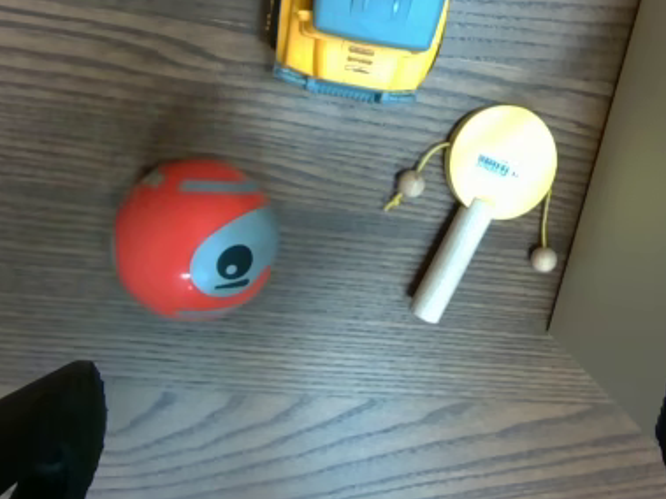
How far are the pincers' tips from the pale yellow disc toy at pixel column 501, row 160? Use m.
0.168 metres.

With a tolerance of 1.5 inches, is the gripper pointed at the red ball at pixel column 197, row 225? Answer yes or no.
No.

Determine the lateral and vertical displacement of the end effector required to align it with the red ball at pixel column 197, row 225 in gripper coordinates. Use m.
0.061 metres left / 0.020 metres down.

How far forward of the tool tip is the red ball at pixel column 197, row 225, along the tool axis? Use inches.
3.6 inches.

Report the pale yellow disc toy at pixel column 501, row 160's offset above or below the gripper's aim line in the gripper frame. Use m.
0.026 metres down.

